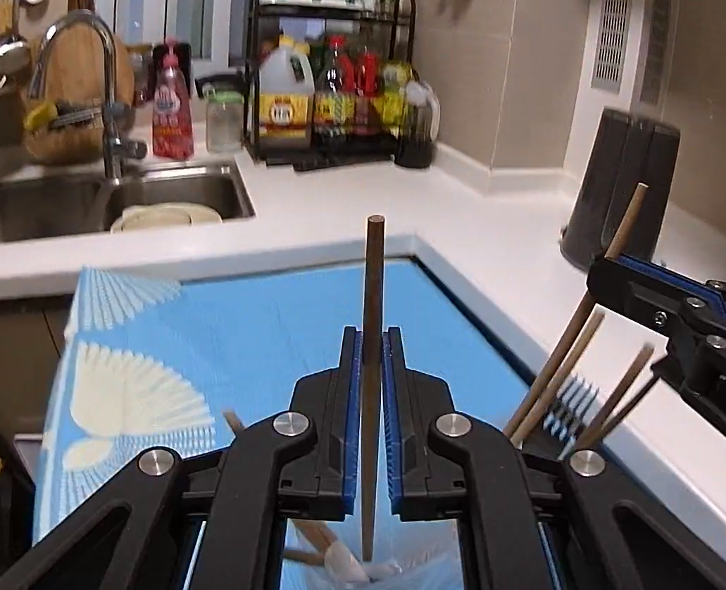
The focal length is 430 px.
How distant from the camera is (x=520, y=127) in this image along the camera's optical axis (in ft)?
2.585

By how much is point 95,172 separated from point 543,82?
3.333 ft

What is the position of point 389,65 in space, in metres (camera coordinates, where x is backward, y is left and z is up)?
(-0.989, -0.067, 0.578)

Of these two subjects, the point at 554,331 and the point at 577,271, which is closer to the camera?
the point at 554,331

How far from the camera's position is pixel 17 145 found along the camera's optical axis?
79.6 centimetres

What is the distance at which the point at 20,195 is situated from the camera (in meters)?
0.768

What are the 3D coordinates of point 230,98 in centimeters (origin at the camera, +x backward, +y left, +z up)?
(-94.1, 32.8, 46.9)

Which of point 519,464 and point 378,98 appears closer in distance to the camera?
point 519,464

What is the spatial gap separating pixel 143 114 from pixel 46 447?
846 mm

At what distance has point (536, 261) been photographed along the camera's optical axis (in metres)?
0.627

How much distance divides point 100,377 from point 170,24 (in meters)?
0.971

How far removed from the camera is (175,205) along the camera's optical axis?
0.846 m

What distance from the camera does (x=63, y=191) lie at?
804 millimetres

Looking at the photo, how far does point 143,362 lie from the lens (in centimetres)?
43.7

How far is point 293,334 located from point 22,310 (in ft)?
1.386

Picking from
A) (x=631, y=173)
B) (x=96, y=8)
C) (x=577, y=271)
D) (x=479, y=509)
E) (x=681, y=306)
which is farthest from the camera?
(x=96, y=8)

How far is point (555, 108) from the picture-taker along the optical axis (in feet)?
2.606

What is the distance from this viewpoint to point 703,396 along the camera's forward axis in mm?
77

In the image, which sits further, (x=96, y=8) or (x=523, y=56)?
(x=96, y=8)

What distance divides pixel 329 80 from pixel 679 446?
3.102 feet

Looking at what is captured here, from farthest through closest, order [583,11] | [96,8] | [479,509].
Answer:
[96,8] → [583,11] → [479,509]

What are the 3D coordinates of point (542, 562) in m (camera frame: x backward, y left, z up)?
(-0.054, -0.027, -0.043)

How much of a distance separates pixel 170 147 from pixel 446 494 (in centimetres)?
103.2
